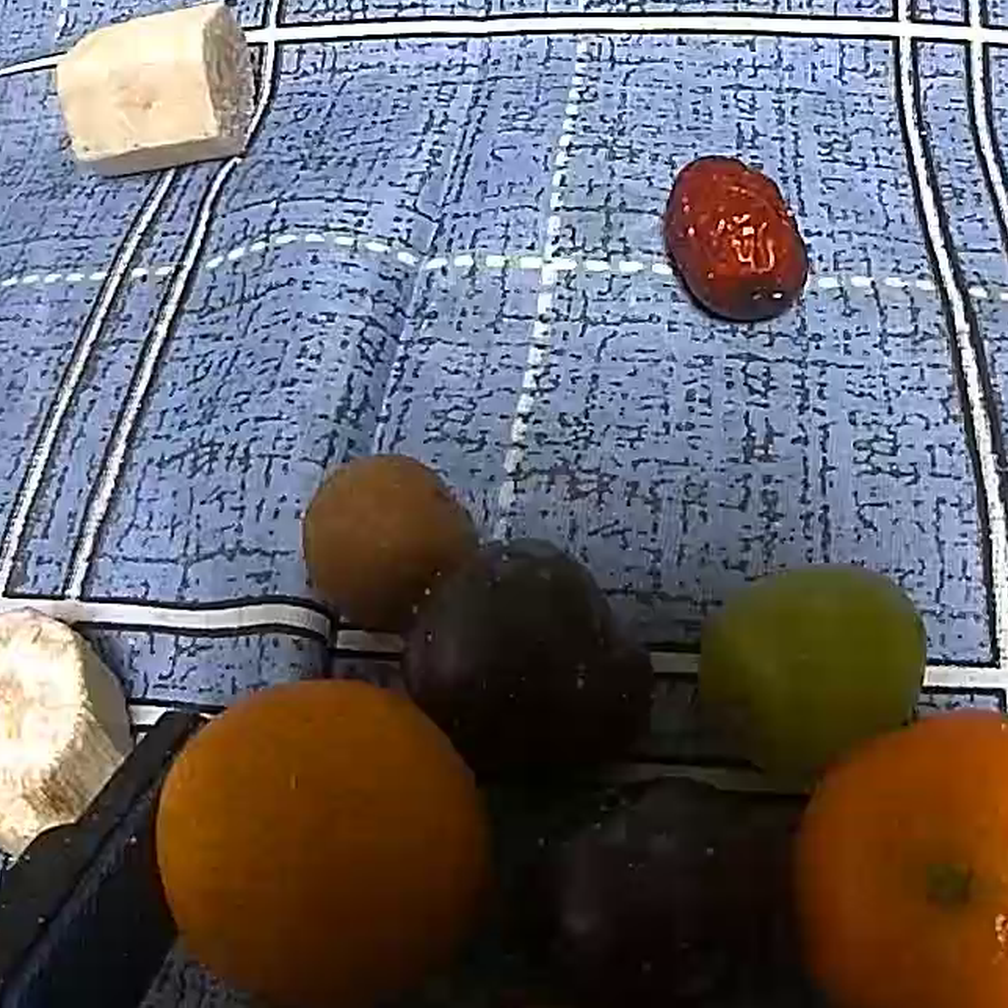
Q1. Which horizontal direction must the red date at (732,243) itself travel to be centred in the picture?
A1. Left

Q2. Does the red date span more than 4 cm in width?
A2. No

